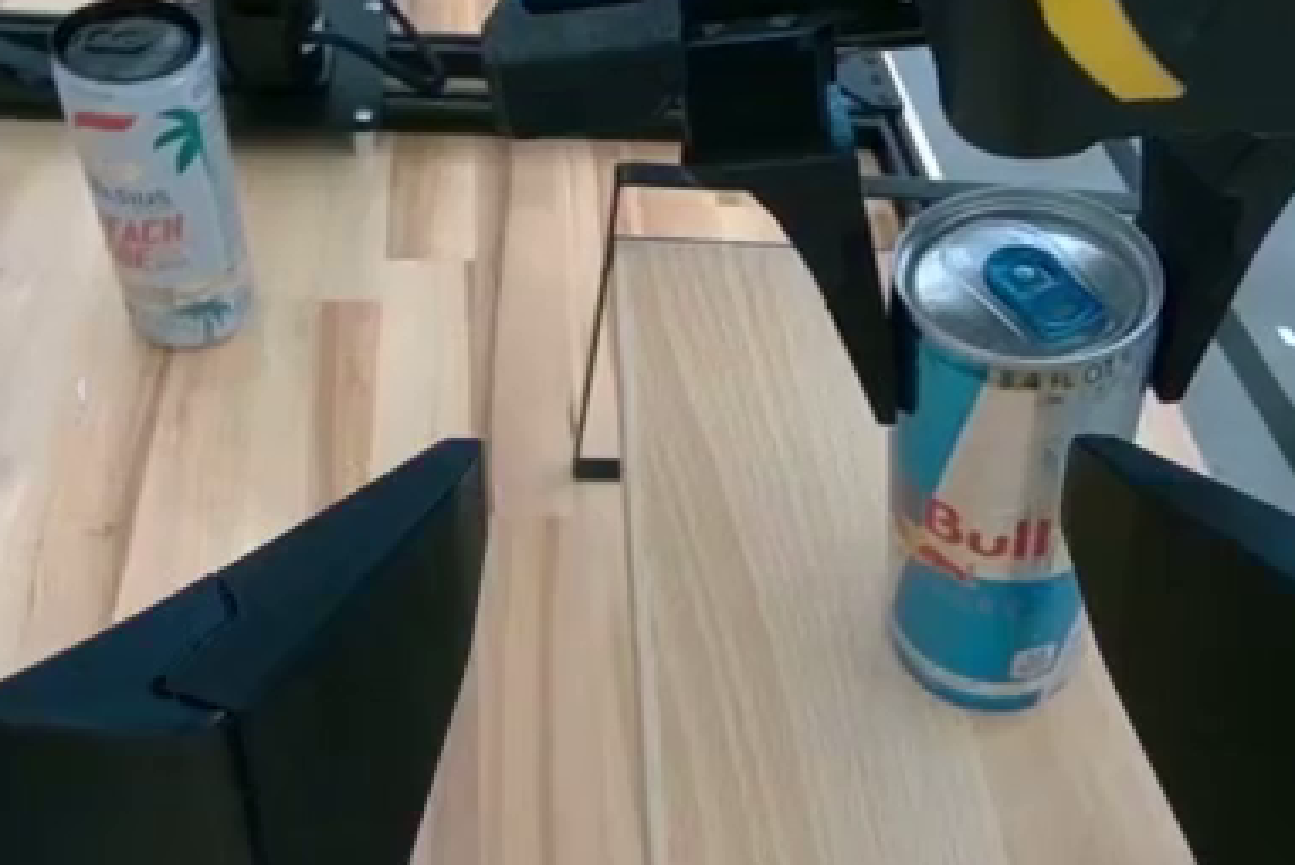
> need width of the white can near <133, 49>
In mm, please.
54 mm
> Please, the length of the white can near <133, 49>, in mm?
158 mm
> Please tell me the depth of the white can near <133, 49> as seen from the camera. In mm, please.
418 mm
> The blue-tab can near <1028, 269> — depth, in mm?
220 mm
